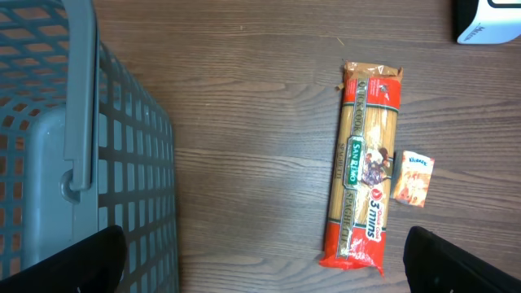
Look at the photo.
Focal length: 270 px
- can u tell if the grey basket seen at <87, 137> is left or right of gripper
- Left.
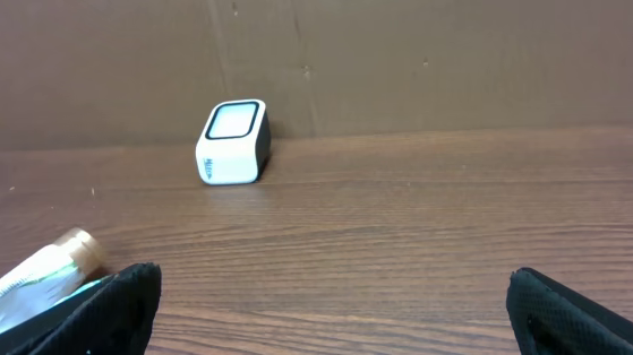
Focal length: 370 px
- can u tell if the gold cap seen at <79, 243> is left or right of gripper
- Left.
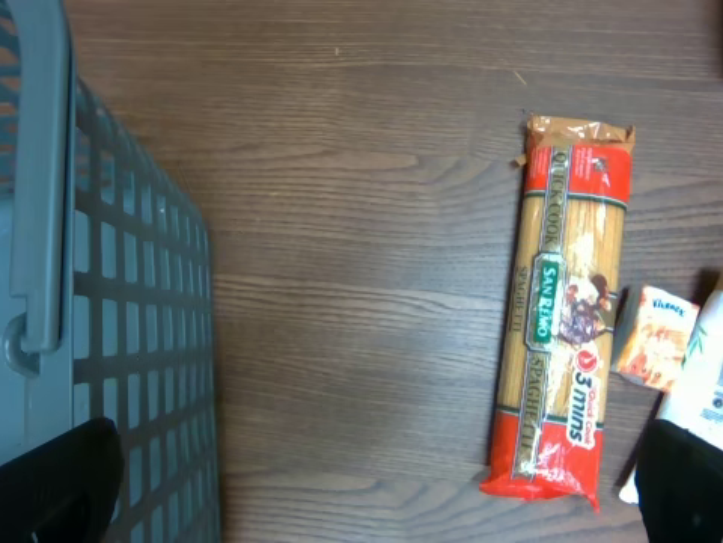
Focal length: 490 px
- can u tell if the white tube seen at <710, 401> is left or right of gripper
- Right.
